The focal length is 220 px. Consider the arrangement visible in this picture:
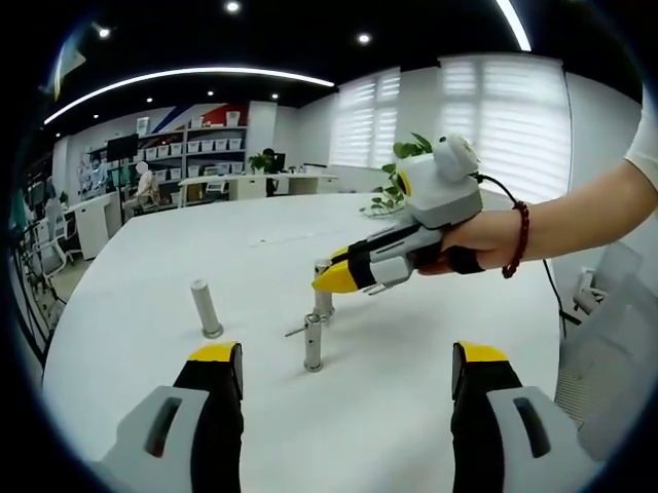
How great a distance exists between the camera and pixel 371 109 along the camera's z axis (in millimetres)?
3133

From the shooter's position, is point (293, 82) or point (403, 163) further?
point (293, 82)

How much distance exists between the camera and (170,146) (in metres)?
3.28

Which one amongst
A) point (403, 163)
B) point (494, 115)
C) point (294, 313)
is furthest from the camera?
point (494, 115)

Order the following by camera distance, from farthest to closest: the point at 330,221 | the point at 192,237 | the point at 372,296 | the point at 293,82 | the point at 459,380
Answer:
the point at 293,82 → the point at 330,221 → the point at 192,237 → the point at 372,296 → the point at 459,380

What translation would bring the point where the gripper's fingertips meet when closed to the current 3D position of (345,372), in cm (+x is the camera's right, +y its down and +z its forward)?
(-0.1, 5.8, 6.8)

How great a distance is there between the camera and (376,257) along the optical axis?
0.19 meters

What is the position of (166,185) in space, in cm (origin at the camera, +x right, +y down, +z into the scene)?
(-401.6, -146.6, 352.4)

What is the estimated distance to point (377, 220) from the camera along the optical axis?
0.74 meters

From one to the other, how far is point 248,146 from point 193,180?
2655 millimetres

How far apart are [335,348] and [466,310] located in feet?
0.68

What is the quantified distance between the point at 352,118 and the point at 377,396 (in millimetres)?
4286

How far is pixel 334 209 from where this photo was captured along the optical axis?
87.4cm

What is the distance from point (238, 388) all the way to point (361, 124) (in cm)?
404.9

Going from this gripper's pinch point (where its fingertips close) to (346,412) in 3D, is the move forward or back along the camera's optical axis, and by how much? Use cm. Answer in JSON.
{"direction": "forward", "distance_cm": 2.6}

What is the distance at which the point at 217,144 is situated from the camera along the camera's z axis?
397.0cm

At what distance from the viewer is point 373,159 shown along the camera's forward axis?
3.31 metres

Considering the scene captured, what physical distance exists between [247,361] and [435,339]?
211 millimetres

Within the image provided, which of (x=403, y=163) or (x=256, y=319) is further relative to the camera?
(x=256, y=319)

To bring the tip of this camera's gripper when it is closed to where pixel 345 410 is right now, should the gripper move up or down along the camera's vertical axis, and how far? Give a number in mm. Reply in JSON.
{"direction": "down", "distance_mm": 73}

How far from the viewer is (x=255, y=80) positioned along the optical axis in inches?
139.88

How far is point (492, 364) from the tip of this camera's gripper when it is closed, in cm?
7.8

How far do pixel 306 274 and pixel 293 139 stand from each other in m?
5.83

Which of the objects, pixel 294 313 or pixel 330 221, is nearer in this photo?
pixel 294 313

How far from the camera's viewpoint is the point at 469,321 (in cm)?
25.9

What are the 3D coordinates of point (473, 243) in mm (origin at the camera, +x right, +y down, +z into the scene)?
(114, -6, 167)

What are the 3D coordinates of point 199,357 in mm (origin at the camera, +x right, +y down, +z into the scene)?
(-67, 50, 76)
